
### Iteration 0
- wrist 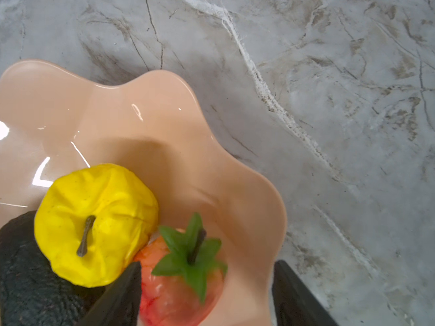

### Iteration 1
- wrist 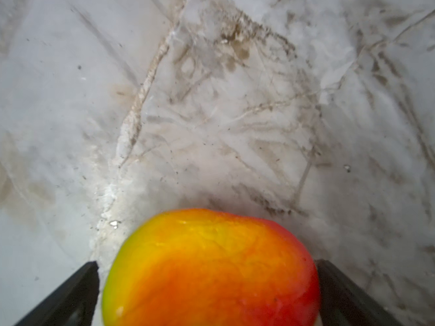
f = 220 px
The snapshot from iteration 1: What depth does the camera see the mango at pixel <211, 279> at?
7.5 centimetres
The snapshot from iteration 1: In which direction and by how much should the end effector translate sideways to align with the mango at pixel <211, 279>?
right 0.2 centimetres
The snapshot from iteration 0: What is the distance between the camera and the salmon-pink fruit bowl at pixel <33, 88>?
14.0 centimetres
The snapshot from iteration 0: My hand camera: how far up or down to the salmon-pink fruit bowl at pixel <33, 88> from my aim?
up 5.5 centimetres
